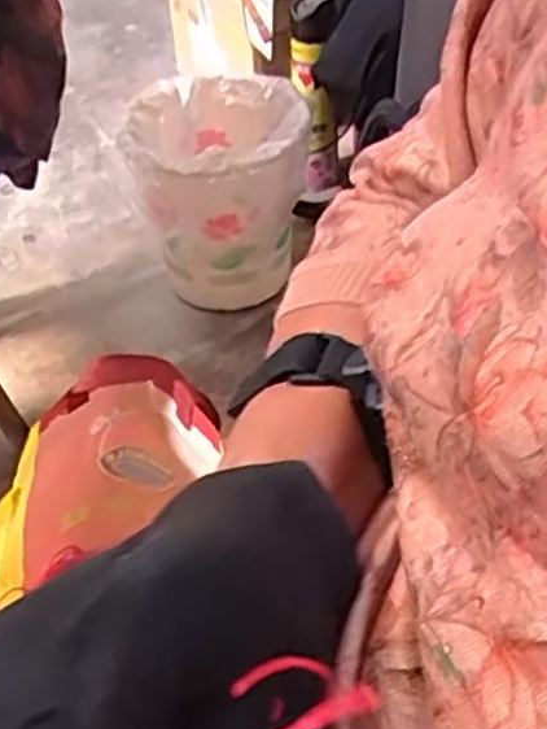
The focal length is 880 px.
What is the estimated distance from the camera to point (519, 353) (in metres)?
0.210

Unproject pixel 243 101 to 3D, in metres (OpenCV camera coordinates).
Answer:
(-0.038, -0.317, 1.095)

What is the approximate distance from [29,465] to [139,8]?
44.00 inches

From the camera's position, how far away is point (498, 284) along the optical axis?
224 millimetres

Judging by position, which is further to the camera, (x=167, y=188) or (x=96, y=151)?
(x=96, y=151)

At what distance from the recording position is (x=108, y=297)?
1.200 meters

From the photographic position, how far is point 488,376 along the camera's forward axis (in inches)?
8.48

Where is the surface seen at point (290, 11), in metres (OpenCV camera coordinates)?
(0.021, -0.443, 1.150)

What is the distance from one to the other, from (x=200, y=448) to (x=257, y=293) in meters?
0.444

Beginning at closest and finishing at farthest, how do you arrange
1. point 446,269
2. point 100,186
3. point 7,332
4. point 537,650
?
point 537,650 → point 446,269 → point 7,332 → point 100,186

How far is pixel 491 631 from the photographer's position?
0.220 m

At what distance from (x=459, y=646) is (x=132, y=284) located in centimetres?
103.1

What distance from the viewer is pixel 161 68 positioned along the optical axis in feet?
4.908

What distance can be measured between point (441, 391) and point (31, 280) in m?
1.070

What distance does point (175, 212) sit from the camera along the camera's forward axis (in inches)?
39.10

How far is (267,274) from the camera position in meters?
1.132

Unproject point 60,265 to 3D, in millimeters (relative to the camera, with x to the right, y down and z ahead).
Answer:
(-297, -137, 1234)

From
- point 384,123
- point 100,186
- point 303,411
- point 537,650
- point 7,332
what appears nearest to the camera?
point 537,650

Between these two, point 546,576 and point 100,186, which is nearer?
point 546,576

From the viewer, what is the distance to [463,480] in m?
0.225

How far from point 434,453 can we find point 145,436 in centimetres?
58.1

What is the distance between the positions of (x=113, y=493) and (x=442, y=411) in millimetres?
654

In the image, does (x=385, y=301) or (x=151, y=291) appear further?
(x=151, y=291)
